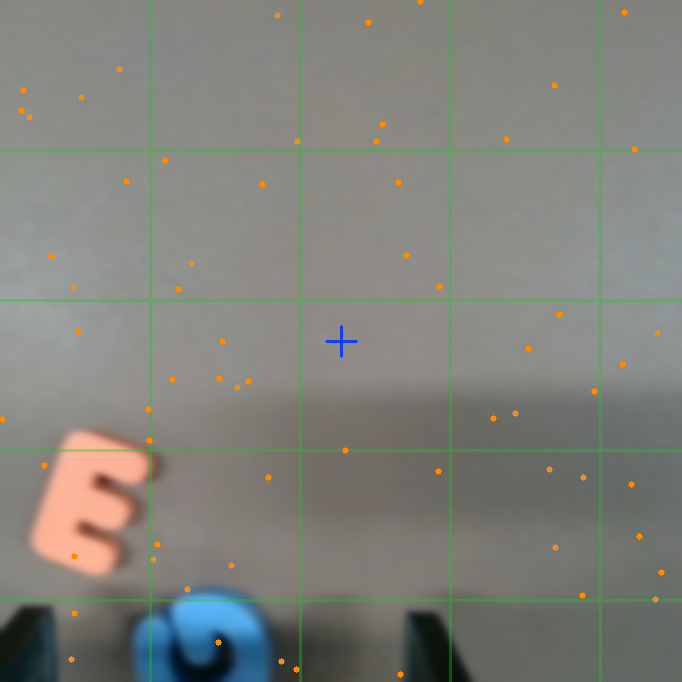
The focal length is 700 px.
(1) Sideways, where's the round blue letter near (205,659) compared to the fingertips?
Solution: Left 0.2 inches
